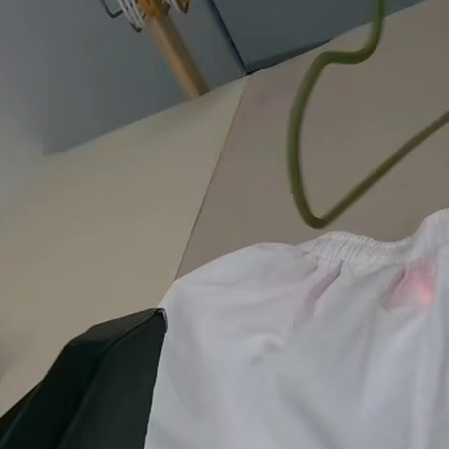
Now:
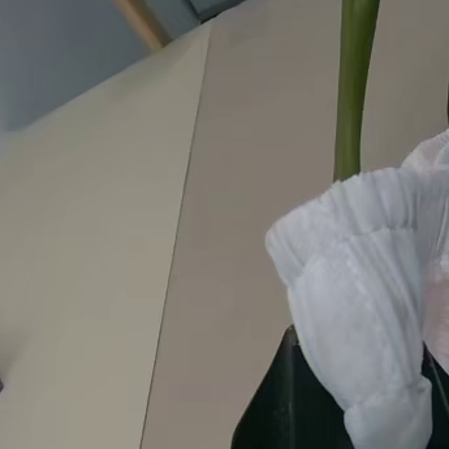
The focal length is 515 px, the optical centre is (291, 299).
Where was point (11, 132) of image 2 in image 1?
[47, 154]
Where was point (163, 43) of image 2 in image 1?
[200, 92]
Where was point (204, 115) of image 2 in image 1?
[225, 162]
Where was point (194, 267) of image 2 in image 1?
hidden
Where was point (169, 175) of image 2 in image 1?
[183, 213]
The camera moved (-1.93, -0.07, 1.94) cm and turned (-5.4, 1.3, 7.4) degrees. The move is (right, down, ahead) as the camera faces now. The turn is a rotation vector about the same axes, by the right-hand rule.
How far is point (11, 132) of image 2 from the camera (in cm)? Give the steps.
Same point in image 1: (47, 154)
Lens distortion: too large to triangulate
Depth by eye ~ 83.1 cm
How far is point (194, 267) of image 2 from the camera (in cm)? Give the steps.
Same point in image 1: hidden, so can't triangulate
Depth by eye ~ 38.8 cm
